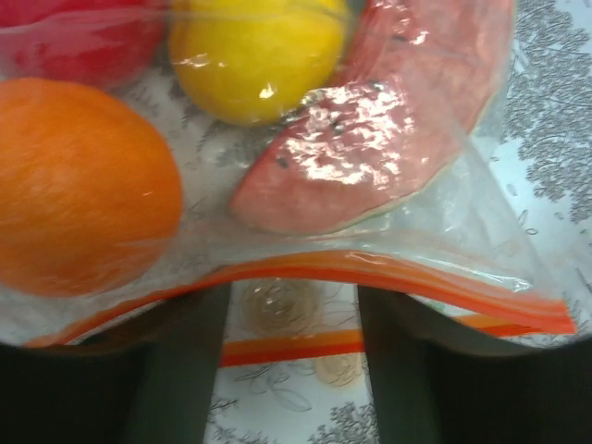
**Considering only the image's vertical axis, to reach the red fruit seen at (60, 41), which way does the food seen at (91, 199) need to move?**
Up

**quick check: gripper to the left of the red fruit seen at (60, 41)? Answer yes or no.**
No

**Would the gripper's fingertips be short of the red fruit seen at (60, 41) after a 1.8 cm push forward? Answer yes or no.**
Yes

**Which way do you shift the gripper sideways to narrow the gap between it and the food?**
Left

